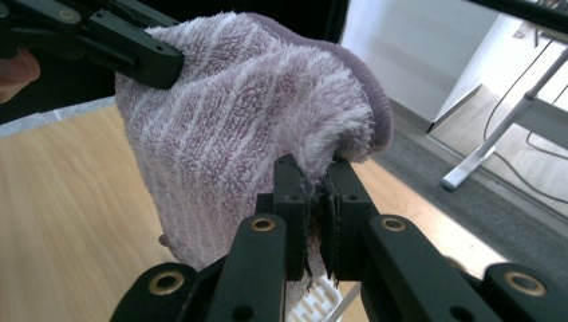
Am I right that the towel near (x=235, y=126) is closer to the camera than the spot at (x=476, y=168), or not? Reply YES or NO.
YES
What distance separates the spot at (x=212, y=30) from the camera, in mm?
Approximately 131 millimeters.
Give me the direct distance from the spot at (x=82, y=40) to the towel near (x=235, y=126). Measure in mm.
Around 72 millimeters.
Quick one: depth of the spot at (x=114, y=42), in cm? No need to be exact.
About 13 centimeters.
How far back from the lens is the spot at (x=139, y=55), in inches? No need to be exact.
Somewhere near 5 inches.
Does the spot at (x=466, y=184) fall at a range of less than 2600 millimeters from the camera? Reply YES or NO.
YES
